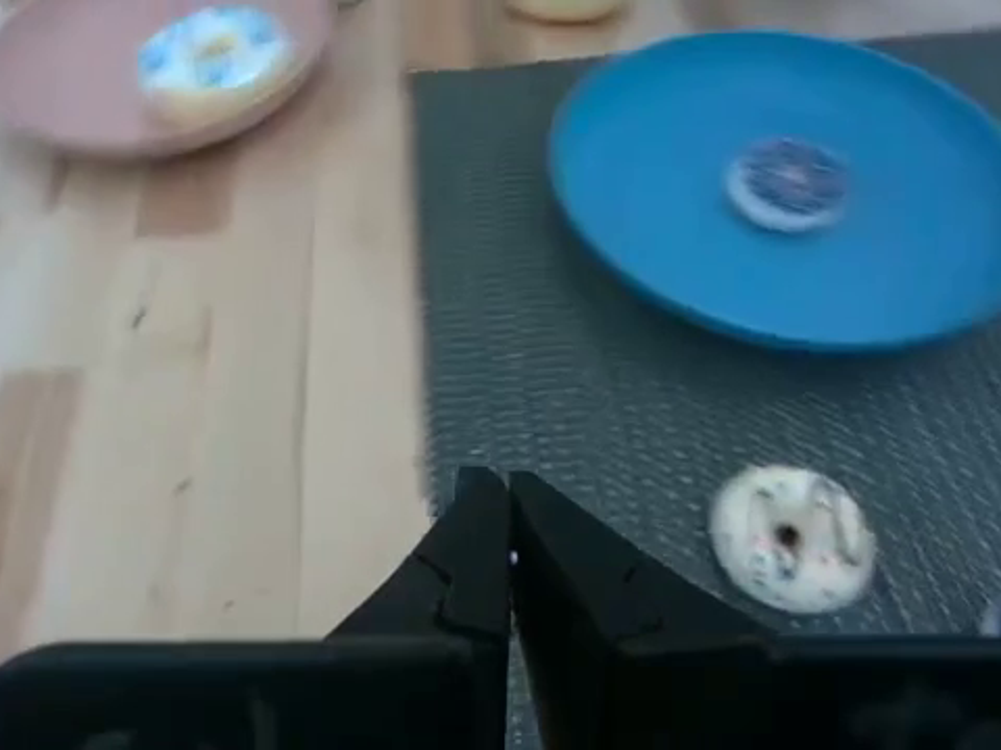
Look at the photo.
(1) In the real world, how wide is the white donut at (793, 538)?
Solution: approximately 5.0 cm
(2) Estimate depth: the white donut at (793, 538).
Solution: approximately 21.8 cm
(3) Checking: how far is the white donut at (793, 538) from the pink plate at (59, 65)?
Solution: approximately 44.3 cm
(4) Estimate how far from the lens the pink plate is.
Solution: approximately 39.0 cm
